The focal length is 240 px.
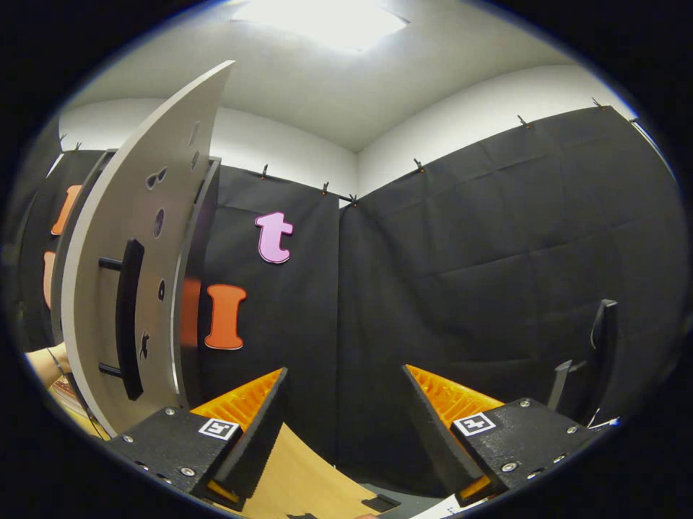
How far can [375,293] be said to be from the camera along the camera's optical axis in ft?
3.623

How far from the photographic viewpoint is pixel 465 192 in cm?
82.4

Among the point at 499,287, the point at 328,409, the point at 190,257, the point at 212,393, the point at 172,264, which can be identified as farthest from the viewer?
the point at 328,409

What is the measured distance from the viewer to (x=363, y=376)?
0.989m

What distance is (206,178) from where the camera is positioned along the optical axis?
0.491 metres

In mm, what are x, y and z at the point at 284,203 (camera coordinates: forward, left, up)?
(1266, 358, 367)

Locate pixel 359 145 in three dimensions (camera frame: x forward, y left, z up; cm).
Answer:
(234.8, -14.8, 147.1)

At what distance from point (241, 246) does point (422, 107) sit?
2015mm

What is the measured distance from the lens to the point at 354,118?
1896 mm

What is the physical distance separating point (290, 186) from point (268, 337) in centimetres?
98.9

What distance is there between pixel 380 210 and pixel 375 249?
256 millimetres

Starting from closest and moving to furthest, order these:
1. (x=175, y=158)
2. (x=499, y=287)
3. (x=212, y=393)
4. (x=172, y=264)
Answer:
(x=175, y=158)
(x=172, y=264)
(x=499, y=287)
(x=212, y=393)

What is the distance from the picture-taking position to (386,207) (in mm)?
1212

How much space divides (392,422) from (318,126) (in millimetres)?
2768

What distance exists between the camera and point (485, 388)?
55.5 centimetres

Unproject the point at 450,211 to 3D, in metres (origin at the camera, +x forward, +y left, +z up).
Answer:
(0.873, -0.428, 0.227)

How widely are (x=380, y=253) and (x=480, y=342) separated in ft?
2.244

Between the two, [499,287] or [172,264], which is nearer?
[172,264]

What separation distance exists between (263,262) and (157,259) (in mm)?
842

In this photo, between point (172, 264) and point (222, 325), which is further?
point (222, 325)

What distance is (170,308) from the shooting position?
38.5 cm

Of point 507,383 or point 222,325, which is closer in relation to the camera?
point 507,383

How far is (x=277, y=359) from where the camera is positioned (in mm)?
993
